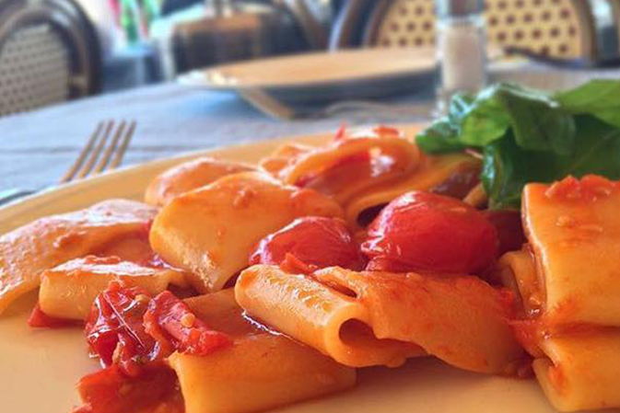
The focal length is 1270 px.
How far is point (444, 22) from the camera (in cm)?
56.3
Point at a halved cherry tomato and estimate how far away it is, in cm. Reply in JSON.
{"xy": [430, 236], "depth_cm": 31.3}
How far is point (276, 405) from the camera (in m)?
0.289
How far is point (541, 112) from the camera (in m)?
0.353
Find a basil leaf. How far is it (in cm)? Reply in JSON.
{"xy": [553, 166], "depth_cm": 35.6}
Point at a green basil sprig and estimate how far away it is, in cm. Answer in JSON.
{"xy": [555, 132], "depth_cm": 35.3}
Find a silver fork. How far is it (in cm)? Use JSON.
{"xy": [101, 150], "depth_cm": 50.8}
